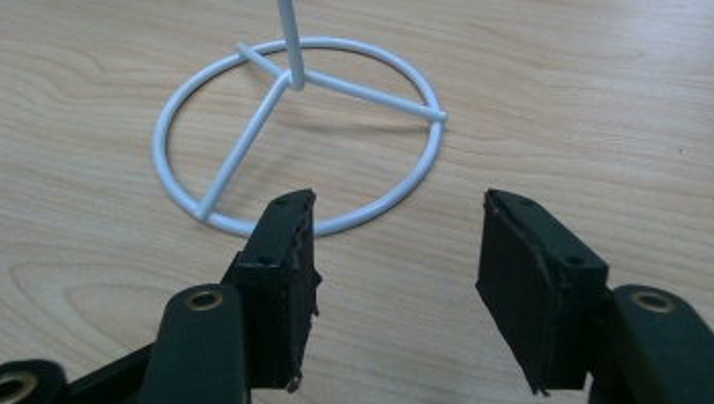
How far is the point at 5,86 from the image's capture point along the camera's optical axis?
24.4 cm

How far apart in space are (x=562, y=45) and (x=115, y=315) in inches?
9.98

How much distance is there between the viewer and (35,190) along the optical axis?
0.20 m

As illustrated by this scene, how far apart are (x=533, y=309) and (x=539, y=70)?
190 mm

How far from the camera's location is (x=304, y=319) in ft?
0.28

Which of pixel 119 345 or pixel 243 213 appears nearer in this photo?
pixel 119 345

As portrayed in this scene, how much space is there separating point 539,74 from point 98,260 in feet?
0.73

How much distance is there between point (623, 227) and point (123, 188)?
207mm

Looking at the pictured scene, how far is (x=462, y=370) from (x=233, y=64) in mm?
195

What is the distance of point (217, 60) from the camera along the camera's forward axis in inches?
9.91

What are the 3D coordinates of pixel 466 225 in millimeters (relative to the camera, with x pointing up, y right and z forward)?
(-9, 43, 173)

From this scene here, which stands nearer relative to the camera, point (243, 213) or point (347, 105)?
point (243, 213)

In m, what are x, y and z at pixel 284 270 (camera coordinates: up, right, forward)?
(-0.011, -0.012, 0.074)

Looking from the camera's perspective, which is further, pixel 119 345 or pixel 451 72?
pixel 451 72

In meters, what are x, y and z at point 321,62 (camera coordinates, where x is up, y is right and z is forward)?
(0.078, -0.020, 0.245)

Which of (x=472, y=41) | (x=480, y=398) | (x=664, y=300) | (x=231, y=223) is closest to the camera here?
(x=664, y=300)

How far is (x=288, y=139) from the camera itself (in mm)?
207

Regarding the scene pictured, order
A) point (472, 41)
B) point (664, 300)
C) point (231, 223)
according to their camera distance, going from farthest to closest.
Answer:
point (472, 41), point (231, 223), point (664, 300)

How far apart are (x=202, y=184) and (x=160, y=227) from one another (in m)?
0.03

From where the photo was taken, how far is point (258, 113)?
187 millimetres

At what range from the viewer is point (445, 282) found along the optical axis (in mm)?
158

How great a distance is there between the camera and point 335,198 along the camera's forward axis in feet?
0.60

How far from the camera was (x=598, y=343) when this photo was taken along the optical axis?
7.0cm
